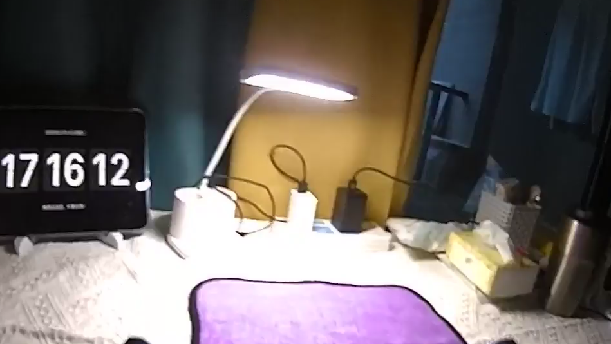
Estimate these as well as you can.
toward the tablet clock, the camera-relative depth direction for the white textured cloth at [17, 332]: farther
Left/right direction to push the tissue box at [479, 261] to the desk lamp: left.
The side of the image the tissue box at [479, 261] must move toward to reach the tablet clock is the left.
from the camera's view, the white textured cloth at [17, 332] is, relative to the tissue box at [479, 261], on the left.
For the tablet clock versus the white textured cloth at [17, 332] in the camera frame, the vertical direction is up.
